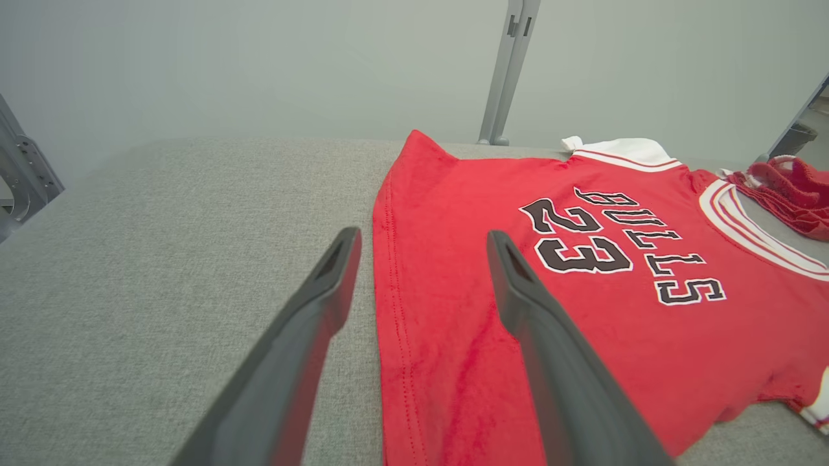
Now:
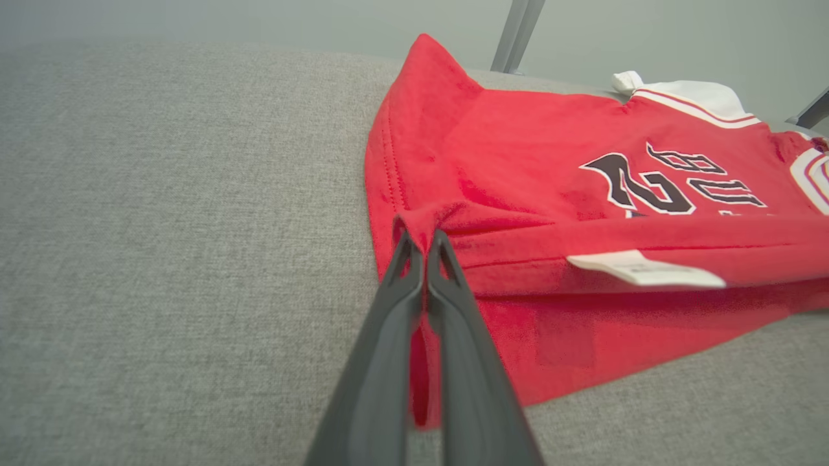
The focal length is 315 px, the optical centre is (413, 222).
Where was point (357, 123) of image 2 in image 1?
[375, 187]
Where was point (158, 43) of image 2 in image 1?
[241, 141]
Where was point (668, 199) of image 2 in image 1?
[583, 224]
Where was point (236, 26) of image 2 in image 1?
[278, 119]
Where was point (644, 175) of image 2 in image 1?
[567, 209]
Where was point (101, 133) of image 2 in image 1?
[220, 200]
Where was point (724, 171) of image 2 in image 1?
[636, 203]
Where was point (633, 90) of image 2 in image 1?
[573, 151]
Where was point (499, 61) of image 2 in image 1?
[486, 130]
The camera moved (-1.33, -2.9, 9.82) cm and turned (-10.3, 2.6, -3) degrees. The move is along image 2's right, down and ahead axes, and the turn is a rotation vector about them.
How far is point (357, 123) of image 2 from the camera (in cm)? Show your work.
Match in image 1: (375, 187)
Lens distortion: small
Corrected for the turn = (375, 187) rotated by (10.3, -2.6, 3) degrees = (362, 125)
Parallax in x = 362 − 357 = 5 px, too small to triangulate
Depth ≈ 19.5 cm
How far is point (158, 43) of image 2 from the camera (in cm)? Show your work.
Match in image 1: (241, 141)
Lens distortion: too large to triangulate
Depth ≈ 23.3 cm
